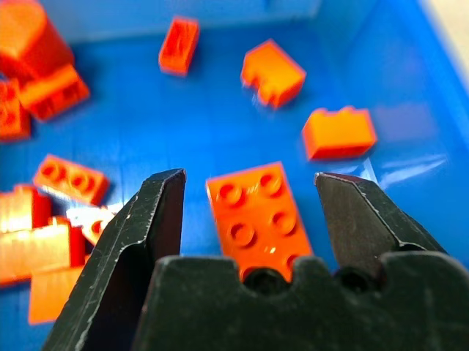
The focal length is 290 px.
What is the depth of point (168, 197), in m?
0.086
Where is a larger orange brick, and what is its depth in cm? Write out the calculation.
Position in the image: (256, 216)
Edges: (220, 242), (299, 216)
Span in the image = √((299 − 220)² + (242 − 216)²) = 83 px
True span ≈ 2.8 cm
Depth = focal length × true span ÷ span in the image = 290 × 2.8 ÷ 83 = 9.8 cm
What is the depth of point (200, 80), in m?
0.160
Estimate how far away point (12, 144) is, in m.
0.140
